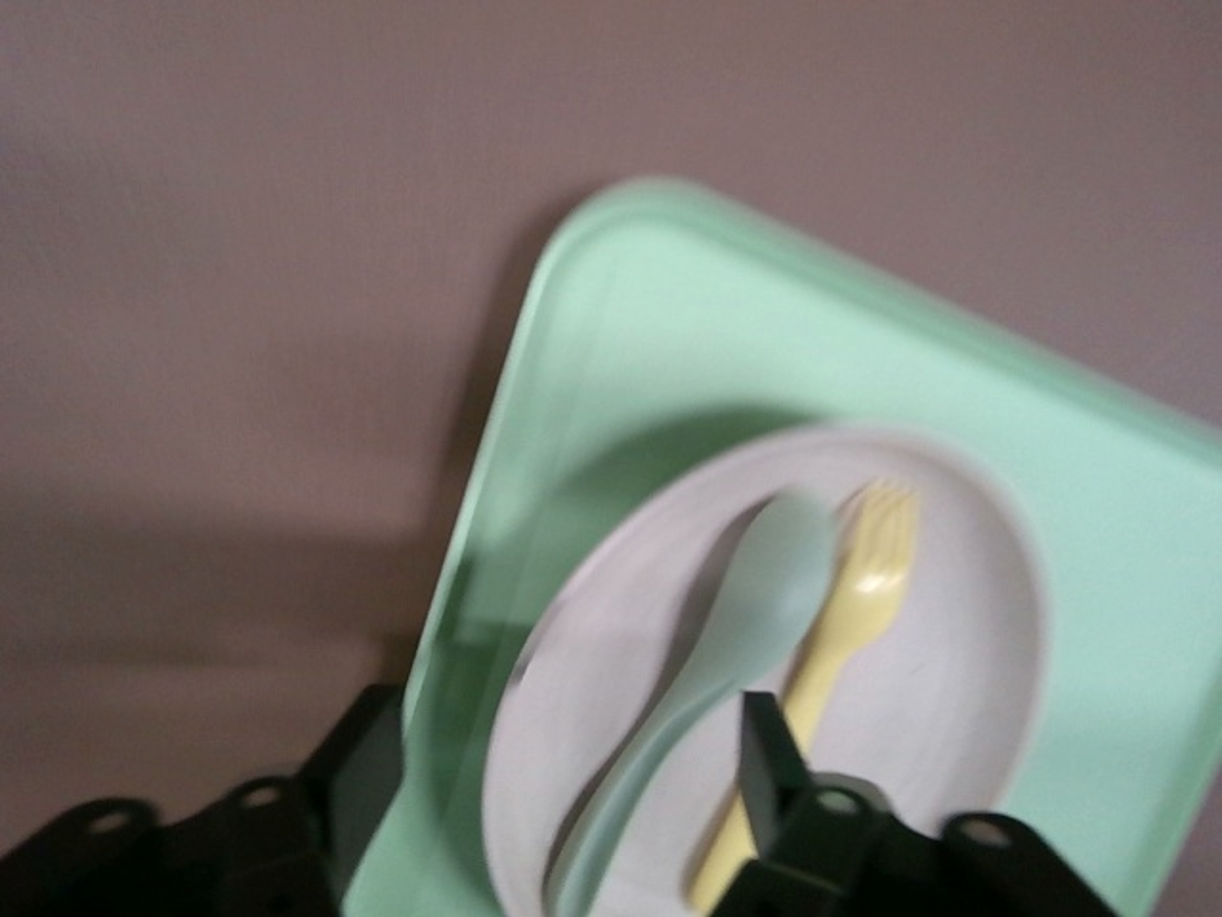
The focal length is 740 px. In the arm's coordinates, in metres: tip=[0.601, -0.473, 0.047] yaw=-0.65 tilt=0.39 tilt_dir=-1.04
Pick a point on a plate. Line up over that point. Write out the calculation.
Plate: at (955, 633)
Spot straight below the gripper: (527, 666)
Gap right in the picture: about 0.152 m
Gap up in the picture: about -0.020 m (measured in the arm's xy plane; from this camera angle, the point appears above the landing spot)
Picture right, in the arm's axes = (cos(yaw), sin(yaw)) = (cos(-0.65), sin(-0.65)) = (0.796, -0.605)
Picture up, in the arm's axes = (-sin(yaw), cos(yaw)) = (0.605, 0.796)
Move = gap right * picture right + gap up * picture up = 0.152 * (0.796, -0.605) + (-0.020) * (0.605, 0.796) = (0.109, -0.108) m
New position = tip + move = (0.601, -0.473) + (0.109, -0.108) = (0.710, -0.581) m
Distance to move = sqrt(0.109^2 + (-0.108)^2) = 0.153 m
Lined up before the move (within 0.02 m)? 0.153 >= 0.02, so no
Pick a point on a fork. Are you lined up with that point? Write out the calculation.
Fork: at (850, 612)
Spot straight below the gripper: (527, 666)
Gap right in the picture: about 0.102 m
Gap up in the picture: about 0.000 m
Picture right, in the arm's axes = (cos(yaw), sin(yaw)) = (cos(-0.65), sin(-0.65)) = (0.796, -0.605)
Picture up, in the arm's axes = (-sin(yaw), cos(yaw)) = (0.605, 0.796)
Move = gap right * picture right + gap up * picture up = 0.102 * (0.796, -0.605) + 0.000 * (0.605, 0.796) = (0.081, -0.062) m
New position = tip + move = (0.601, -0.473) + (0.081, -0.062) = (0.682, -0.535) m
Distance to move = sqrt(0.081^2 + (-0.062)^2) = 0.102 m
Lined up (within 0.02 m)? 0.102 >= 0.02, so no
